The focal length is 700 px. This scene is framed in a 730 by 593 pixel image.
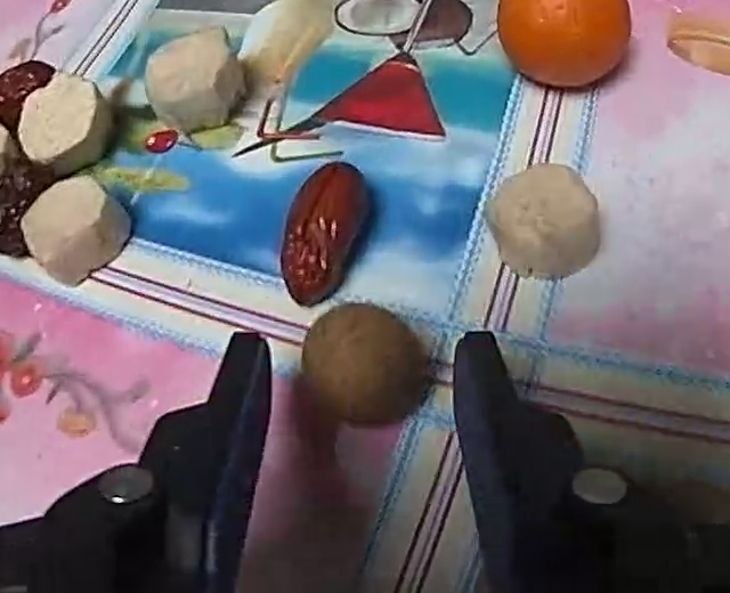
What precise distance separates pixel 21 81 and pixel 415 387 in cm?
14.4

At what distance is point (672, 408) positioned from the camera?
128 mm

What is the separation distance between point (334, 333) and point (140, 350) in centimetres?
5.2

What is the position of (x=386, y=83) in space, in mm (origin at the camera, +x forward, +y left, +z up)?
(179, -6, 56)

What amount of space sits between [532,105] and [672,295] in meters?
0.061

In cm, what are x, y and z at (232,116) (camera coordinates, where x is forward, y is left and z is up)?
(18.2, 3.6, 4.8)

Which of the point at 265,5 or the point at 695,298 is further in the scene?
the point at 265,5

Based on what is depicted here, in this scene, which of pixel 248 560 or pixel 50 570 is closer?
pixel 50 570

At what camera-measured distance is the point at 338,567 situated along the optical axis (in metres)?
0.124

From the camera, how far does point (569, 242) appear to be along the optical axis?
0.449 feet

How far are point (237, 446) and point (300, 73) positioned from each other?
0.396 ft

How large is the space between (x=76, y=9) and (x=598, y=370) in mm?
206

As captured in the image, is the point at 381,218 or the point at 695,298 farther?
the point at 381,218

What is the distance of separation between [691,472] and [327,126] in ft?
0.389

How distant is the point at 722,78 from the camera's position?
6.40 inches

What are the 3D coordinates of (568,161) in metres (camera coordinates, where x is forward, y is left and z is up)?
(0.159, -0.048, 0.031)

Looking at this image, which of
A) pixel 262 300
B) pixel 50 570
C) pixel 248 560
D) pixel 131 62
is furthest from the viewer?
pixel 131 62

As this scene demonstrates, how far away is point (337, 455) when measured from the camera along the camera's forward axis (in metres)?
0.135

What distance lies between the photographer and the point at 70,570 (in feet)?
0.216

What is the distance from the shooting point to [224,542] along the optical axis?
0.082m

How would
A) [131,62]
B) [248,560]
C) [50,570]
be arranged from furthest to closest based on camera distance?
[131,62] > [248,560] > [50,570]

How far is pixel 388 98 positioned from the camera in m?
0.176

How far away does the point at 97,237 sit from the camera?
0.157 meters
